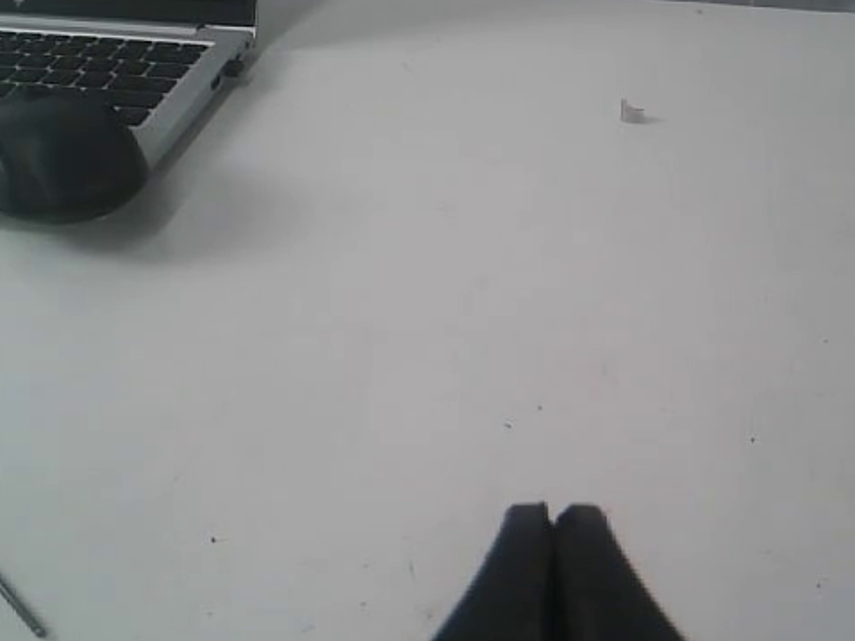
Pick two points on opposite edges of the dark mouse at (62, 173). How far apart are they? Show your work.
Physical span ≈ 5.7 cm
Endpoints: (59, 93), (64, 222)
Span in pixels = sqrt((64 - 59)^2 + (222 - 93)^2) = 129 px
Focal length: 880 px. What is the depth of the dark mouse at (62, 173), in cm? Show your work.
Depth = focal length * physical span / span in pixels = 880 * 5.7 / 129 = 38.9 cm
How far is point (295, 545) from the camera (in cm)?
27.1
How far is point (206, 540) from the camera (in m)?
0.271
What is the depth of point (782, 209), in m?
0.441
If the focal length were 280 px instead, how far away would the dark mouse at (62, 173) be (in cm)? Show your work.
Depth = focal length * physical span / span in pixels = 280 * 5.7 / 129 = 12.4 cm
